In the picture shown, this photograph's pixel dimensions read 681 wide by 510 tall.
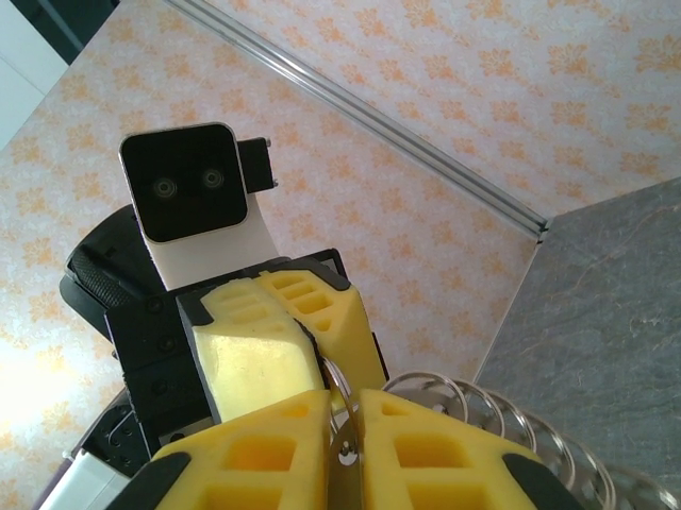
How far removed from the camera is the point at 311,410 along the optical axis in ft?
0.257

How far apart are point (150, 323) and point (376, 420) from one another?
0.112 meters

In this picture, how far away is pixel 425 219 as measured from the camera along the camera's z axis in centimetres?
84.3

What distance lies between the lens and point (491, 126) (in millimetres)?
688

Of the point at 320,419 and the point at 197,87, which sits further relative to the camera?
the point at 197,87

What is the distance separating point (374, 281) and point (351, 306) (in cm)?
69.5

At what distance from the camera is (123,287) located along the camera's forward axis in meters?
0.219

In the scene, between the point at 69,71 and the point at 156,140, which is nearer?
the point at 156,140

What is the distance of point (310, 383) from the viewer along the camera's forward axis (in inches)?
3.87

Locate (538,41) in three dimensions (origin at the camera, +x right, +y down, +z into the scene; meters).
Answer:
(0.235, -0.254, 0.499)

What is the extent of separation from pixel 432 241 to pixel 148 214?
728 millimetres

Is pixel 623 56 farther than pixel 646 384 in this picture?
Yes

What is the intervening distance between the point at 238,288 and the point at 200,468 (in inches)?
3.36

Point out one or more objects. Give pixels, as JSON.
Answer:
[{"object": "keyring", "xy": [479, 411]}]

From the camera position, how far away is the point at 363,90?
79.0 cm

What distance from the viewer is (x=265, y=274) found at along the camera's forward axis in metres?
0.154

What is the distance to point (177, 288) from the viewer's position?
167 millimetres

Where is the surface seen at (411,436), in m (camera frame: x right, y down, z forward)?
(0.011, 0.031, 0.070)
